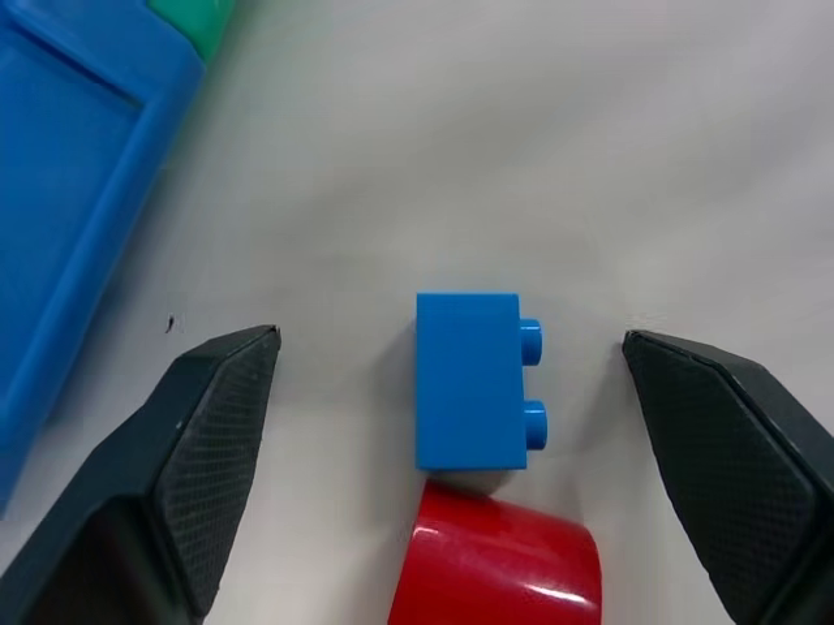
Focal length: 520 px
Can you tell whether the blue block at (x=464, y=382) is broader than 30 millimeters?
no

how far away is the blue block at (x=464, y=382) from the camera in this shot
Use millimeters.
86 millimeters.

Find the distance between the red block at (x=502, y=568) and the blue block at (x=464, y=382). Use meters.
The distance is about 0.03 meters.

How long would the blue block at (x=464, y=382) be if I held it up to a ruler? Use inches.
I make the blue block at (x=464, y=382) about 1 inch.

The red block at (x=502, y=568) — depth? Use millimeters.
I'd say 81 millimeters.

